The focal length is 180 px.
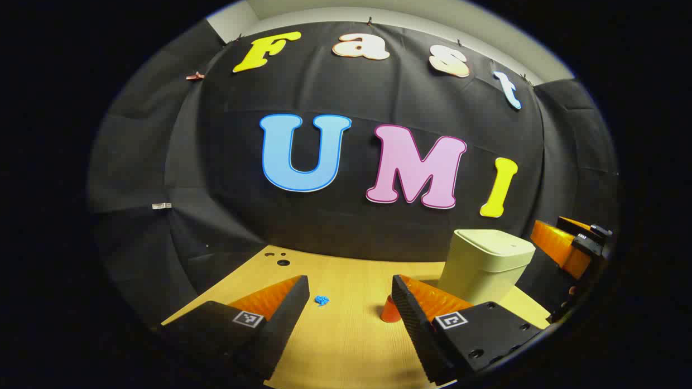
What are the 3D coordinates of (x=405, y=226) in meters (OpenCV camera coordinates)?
(0.233, 0.143, 0.662)

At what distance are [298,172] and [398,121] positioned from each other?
0.43m

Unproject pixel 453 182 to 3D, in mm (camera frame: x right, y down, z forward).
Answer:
(418, -57, 606)

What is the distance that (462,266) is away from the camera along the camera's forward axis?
32.5cm

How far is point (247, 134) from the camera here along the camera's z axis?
60.9cm

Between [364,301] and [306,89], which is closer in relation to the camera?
[364,301]

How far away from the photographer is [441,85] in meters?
0.55

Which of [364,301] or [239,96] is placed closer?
[364,301]

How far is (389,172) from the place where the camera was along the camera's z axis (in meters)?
0.62

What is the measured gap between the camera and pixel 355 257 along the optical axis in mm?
726

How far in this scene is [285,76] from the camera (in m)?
0.57

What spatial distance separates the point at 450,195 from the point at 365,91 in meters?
0.57

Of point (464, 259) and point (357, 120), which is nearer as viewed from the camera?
point (464, 259)

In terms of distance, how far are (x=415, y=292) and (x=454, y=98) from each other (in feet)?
2.69

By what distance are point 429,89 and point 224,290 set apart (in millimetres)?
1122

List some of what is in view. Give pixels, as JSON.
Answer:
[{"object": "wooden table", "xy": [349, 339]}, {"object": "closed garbage bin", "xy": [485, 263]}]

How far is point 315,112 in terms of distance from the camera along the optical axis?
60.0cm

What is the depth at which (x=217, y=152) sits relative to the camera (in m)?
0.62
